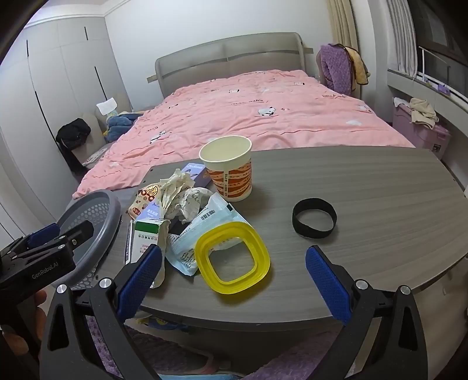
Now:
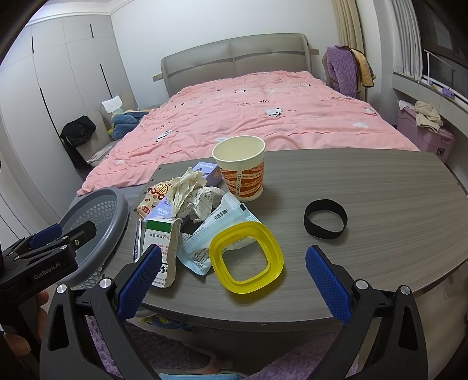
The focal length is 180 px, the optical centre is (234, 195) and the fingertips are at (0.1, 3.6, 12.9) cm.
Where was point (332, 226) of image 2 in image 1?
[321, 225]
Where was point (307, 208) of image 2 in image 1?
[295, 208]
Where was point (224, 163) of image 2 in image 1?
[211, 163]
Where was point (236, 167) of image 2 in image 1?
[222, 167]
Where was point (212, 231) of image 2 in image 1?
[199, 232]
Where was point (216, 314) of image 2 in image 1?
[207, 314]
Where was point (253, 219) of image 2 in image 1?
[240, 219]
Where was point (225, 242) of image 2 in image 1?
[211, 242]
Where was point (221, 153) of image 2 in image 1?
[208, 154]
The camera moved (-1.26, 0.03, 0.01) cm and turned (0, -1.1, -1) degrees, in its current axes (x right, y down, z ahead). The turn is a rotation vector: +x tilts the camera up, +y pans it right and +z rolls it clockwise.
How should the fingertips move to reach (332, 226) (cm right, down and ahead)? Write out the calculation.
Same point in image 1: (321, 225)
Lens distortion: too large to triangulate
Depth by eye ≈ 21.0 cm
Right of the camera ≈ 13.0 cm
Down from the camera ≈ 4.1 cm
Offset = (right, down, depth) - fingertips = (13.0, 4.1, 21.0) - (0.1, 3.6, 12.9) = (12.9, 0.5, 8.1) cm
Would closing now pinch that exact spot? no
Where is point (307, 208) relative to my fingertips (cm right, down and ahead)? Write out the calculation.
Same point in image 1: (295, 208)
Lens distortion: small
With the camera's turn undone = (295, 208) rotated by (0, 1.1, 1) degrees = (299, 209)
Shift in x = 299 - 307 = -8 px, too small to triangulate
Depth by eye ≈ 21.9 cm
Right of the camera ≈ 9.5 cm
Down from the camera ≈ 1.7 cm
Offset = (right, down, depth) - fingertips = (9.5, 1.7, 21.9) - (0.1, 3.6, 12.9) = (9.4, -1.9, 9.0) cm
Would closing now pinch that exact spot? no
